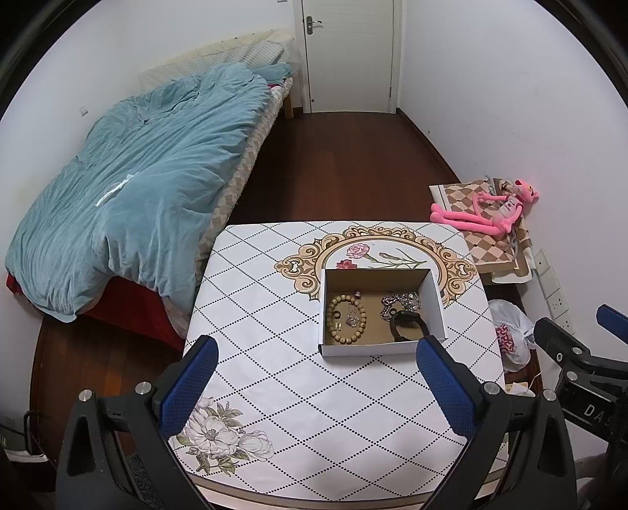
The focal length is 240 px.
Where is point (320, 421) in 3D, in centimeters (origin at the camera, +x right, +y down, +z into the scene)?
(0.6, 22.5, 29.9)

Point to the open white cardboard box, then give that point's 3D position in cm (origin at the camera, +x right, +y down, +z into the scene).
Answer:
(380, 348), at (8.8, 11.3, 31.3)

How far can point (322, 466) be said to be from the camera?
25.7cm

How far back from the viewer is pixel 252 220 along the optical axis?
1.189 metres

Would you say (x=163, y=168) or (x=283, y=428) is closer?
(x=283, y=428)

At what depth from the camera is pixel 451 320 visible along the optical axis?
37.5 cm

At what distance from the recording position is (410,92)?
5.203 feet

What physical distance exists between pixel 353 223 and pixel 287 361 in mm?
315

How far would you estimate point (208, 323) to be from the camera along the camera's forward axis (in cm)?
39.6

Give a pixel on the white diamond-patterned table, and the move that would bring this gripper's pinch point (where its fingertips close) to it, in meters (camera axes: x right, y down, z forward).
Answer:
[274,353], offset (-0.066, 0.103, 0.233)

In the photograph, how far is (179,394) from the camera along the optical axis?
2.61 inches

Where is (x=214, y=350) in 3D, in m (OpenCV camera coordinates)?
(-0.047, 0.038, 0.099)

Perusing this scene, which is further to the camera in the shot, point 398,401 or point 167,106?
point 167,106

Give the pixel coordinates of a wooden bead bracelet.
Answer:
(347,319)

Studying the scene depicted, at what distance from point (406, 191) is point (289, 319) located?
1154mm

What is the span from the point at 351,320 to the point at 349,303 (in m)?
0.033

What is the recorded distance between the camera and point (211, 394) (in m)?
0.323

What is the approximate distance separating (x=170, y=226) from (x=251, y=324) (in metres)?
0.236

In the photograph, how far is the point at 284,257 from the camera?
472 mm

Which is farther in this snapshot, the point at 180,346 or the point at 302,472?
the point at 180,346
